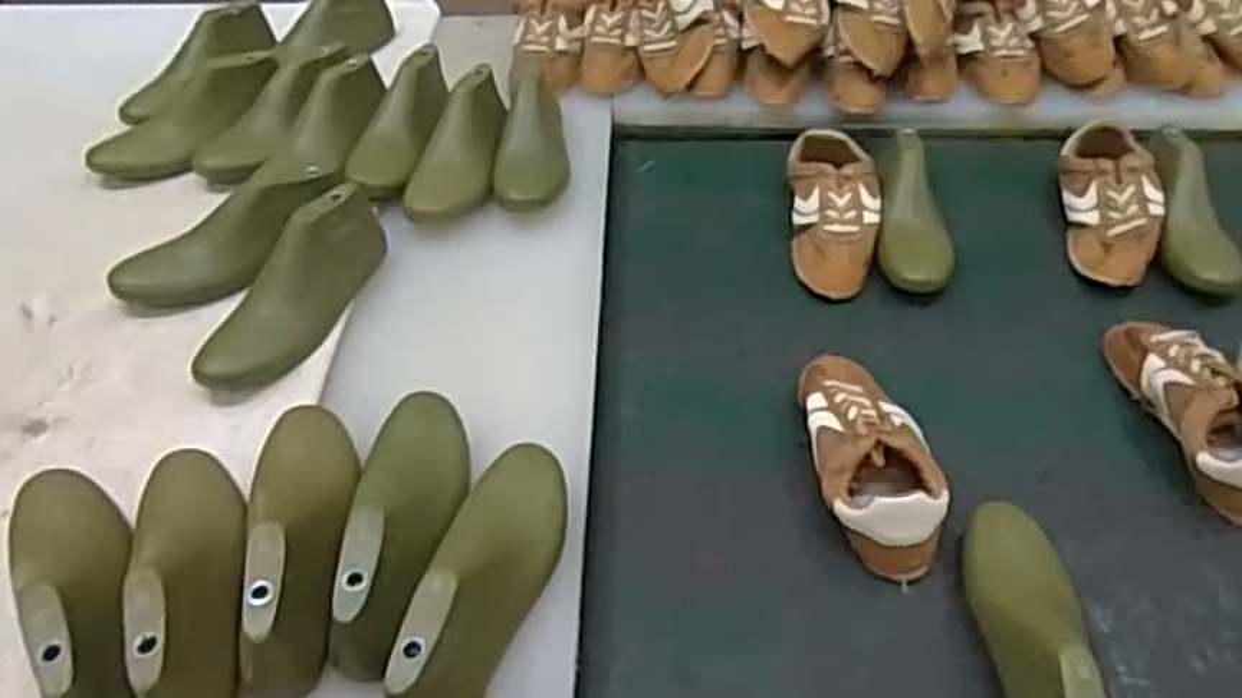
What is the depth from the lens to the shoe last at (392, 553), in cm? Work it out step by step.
Opposite edges: (451, 405), (331, 663)
Physical size parallel to the image plane ≈ 20.0 cm
Size in the image = √((451 - 331)² + (663 - 405)²) = 285 px
Focal length ≈ 980 px
Distance = focal length · physical size / size in the image = 980 · 20.0 / 285 = 68.8 cm
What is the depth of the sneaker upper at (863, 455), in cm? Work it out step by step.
Opposite edges: (816, 357), (927, 572)
Physical size parallel to the image plane ≈ 19.8 cm
Size in the image = √((927 - 816)² + (572 - 357)²) = 242 px
Distance = focal length · physical size / size in the image = 980 · 19.8 / 242 = 80.2 cm
